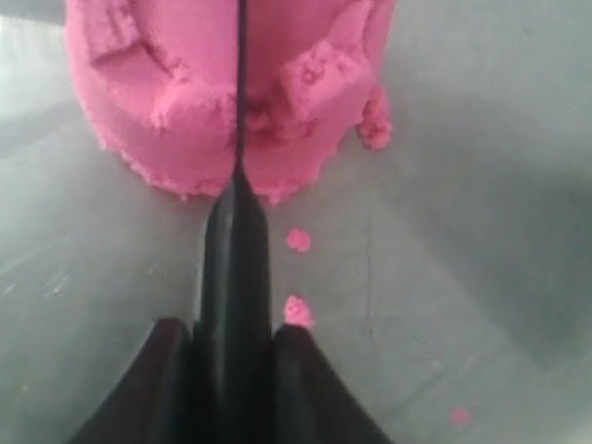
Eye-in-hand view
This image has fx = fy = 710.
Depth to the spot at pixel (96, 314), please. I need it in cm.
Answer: 15.3
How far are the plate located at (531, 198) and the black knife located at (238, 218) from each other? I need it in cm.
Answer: 8.0
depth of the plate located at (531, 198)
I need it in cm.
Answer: 17.0
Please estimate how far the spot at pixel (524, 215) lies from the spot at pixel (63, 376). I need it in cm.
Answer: 10.9
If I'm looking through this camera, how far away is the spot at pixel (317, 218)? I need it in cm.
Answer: 16.3
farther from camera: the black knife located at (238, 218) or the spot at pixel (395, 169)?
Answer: spot at pixel (395, 169)
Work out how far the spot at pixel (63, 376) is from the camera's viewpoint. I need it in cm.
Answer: 15.0
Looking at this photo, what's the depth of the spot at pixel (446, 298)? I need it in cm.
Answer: 16.3
